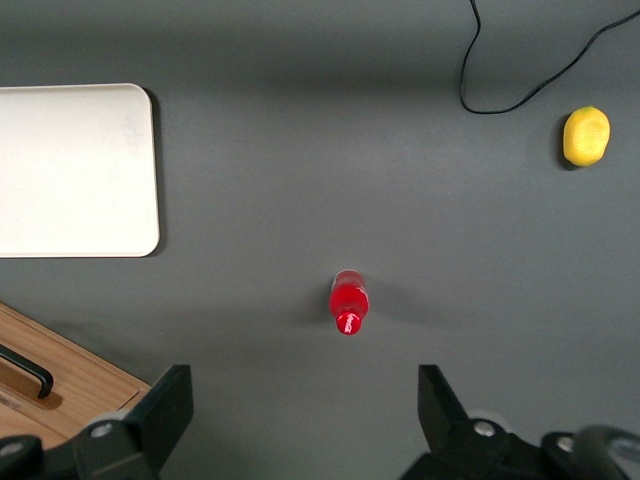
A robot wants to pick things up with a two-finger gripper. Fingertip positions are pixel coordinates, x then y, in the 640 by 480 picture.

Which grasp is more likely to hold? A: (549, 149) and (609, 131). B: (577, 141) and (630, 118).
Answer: A

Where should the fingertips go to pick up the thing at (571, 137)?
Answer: [[575, 107], [579, 169]]

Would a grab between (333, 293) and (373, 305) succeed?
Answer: No

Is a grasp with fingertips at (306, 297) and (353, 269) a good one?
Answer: No

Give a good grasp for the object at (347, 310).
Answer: [[324, 321], [372, 303]]

